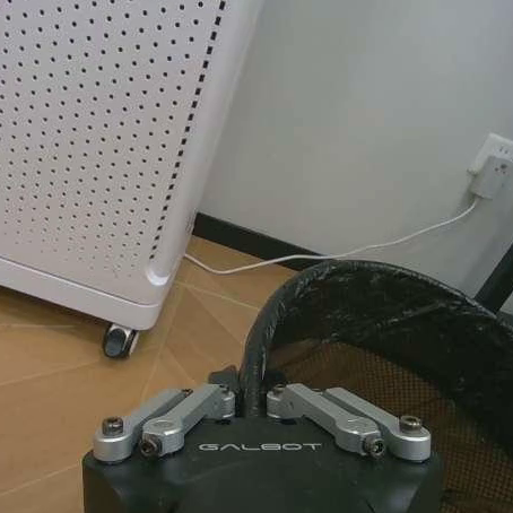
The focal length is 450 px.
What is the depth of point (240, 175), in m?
1.01
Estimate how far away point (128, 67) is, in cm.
46.1
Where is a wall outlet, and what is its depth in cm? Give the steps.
Pixel: (498, 155)
Edge pixels: (476, 193), (508, 140)
Span in pixels = √((508 − 476)² + (193 − 140)²) = 62 px
Actual span ≈ 12.1 cm
Distance = focal length × actual span ÷ span in pixels = 450 × 12.1 ÷ 62 = 87.8 cm
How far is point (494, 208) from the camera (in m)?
0.97
